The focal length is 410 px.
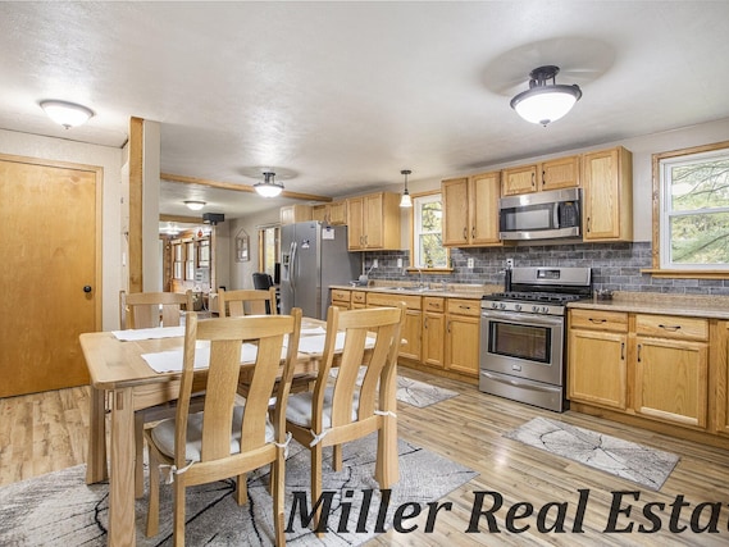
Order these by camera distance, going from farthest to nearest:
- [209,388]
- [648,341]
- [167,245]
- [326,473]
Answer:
[167,245]
[648,341]
[326,473]
[209,388]

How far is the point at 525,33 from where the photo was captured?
2.04m

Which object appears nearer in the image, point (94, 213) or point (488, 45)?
point (488, 45)

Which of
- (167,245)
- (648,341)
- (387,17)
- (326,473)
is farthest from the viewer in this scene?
(167,245)

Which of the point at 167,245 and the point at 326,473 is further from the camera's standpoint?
the point at 167,245

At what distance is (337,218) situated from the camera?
20.7 feet

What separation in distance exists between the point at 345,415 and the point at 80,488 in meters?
1.48

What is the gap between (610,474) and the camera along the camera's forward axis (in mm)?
2354

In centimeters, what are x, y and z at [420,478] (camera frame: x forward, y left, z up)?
(228, -31, -114)

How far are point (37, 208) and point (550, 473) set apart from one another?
4612 millimetres

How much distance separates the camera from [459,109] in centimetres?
303

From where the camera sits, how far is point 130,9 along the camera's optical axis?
1.88 metres

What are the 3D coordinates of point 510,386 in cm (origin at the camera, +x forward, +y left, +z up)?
(369, -131, -101)

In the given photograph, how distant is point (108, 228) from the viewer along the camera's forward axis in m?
4.06

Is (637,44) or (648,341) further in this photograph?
(648,341)

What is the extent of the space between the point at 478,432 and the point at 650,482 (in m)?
1.02

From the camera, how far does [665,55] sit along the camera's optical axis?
2.23 metres

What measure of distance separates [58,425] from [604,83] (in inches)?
173

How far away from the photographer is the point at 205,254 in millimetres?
10760

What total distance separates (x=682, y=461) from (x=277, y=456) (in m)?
2.49

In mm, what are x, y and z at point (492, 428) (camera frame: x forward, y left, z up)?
(3018, -942, -1139)

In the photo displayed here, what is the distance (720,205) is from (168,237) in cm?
1377

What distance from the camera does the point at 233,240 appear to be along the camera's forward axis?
10080 mm
